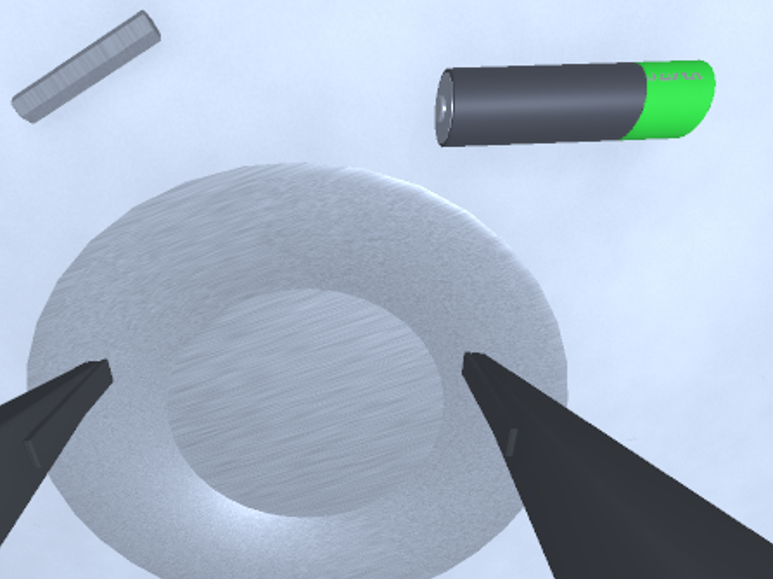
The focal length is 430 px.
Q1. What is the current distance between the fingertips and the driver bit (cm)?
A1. My estimate: 9.0 cm.

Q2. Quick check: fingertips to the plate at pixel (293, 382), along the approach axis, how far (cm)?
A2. Something like 4.7 cm.

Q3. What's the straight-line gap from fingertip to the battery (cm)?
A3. About 9.3 cm.

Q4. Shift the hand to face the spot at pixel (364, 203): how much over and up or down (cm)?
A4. Move 1.8 cm right and 2.8 cm up.

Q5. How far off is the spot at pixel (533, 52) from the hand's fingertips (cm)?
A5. roughly 10.6 cm

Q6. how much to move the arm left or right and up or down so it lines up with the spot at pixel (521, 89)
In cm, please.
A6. You'd go 5.6 cm right and 5.5 cm up.

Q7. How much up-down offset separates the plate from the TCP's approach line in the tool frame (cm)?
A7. Around 3.4 cm down, I think.

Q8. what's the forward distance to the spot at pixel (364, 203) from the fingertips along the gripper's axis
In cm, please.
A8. That'd be 3.7 cm.

